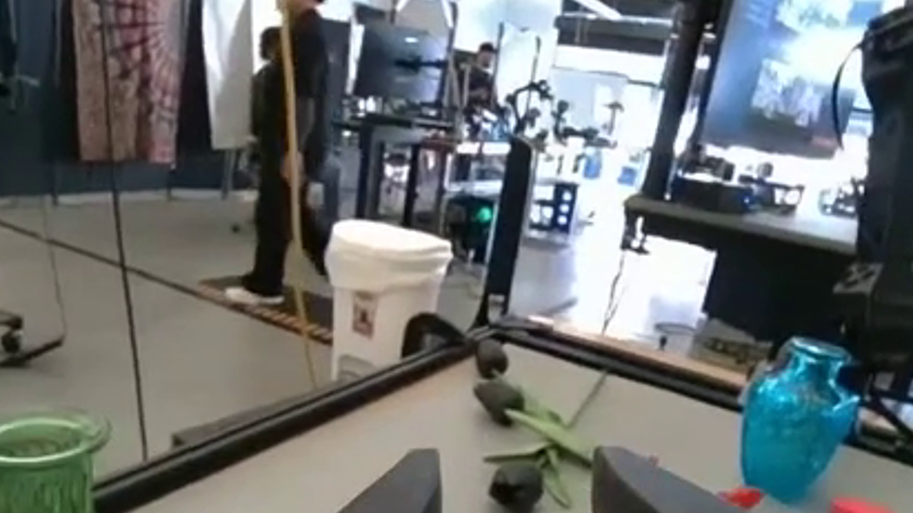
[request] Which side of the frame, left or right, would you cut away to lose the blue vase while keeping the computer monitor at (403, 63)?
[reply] Right
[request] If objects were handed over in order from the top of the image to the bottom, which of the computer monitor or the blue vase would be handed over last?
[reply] The blue vase
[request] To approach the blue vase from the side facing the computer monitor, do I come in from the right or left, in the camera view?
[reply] Left
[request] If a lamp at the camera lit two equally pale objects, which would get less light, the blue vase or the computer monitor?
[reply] The computer monitor
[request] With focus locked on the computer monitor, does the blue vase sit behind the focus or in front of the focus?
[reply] In front of the focus
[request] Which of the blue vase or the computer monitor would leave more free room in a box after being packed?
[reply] The blue vase
